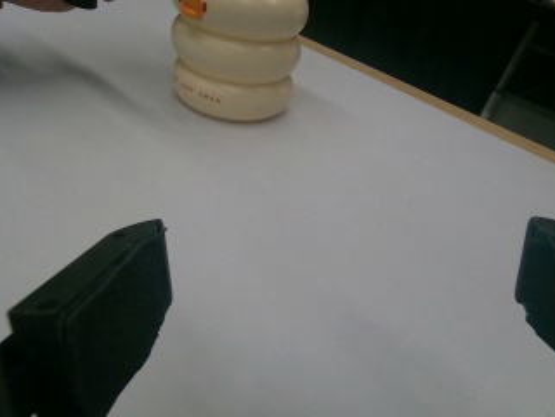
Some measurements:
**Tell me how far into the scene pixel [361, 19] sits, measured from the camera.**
176.1 centimeters

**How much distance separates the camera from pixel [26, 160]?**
23.5 centimeters

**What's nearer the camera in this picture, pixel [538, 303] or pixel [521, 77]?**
Pixel [538, 303]

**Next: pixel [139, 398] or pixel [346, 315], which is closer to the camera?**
Pixel [139, 398]

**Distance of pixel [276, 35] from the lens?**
27.6 centimeters

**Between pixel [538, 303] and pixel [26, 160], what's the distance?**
26.3 centimeters

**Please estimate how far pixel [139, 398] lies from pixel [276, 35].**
24.3 centimeters

